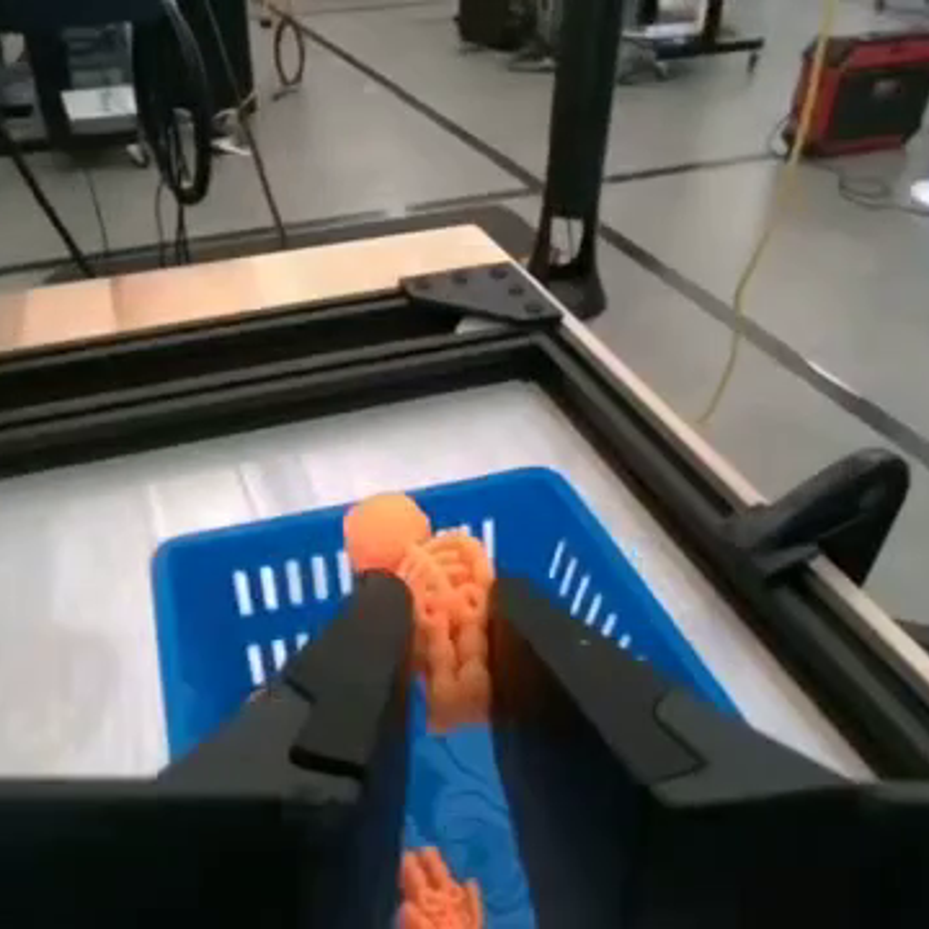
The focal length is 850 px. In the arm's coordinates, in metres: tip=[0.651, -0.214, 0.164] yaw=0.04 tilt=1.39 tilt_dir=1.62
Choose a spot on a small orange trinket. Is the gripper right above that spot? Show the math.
Small orange trinket: at (419, 589)
Where the gripper would land: (447, 611)
Error right in the picture ≈ -0.004 m
Error up in the picture ≈ -0.003 m
Picture right, in the arm's axes = (cos(yaw), sin(yaw)) = (cos(0.04), sin(0.04)) = (0.999, 0.040)
Picture up, in the arm's axes = (-sin(yaw), cos(yaw)) = (-0.040, 0.999)
Move = error right × picture right + error up × picture up = -0.004 × (0.999, 0.040) + (-0.003) × (-0.040, 0.999) = (-0.004, -0.003) m
Target = tip + move = (0.651, -0.214) + (-0.004, -0.003) = (0.647, -0.217) m
Length of the move = √((-0.004)² + (-0.003)²) = 0.005 m
Lined up (within 0.02 m)? 0.005 < 0.02, so yes
